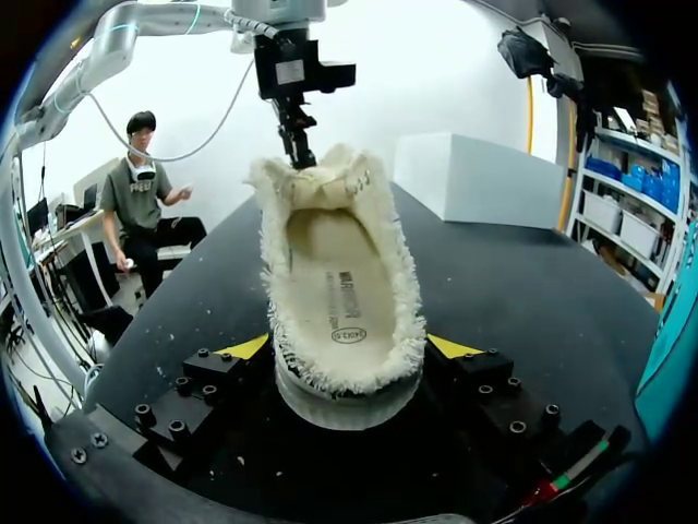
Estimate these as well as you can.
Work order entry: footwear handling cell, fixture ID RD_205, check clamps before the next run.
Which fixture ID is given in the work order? The fixture ID is RD_205.
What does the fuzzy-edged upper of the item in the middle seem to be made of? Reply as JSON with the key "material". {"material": "frayed fabric"}
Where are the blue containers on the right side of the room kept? On the white shelving unit
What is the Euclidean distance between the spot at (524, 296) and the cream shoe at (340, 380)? 188mm
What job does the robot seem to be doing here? Handling or lacing a shoe
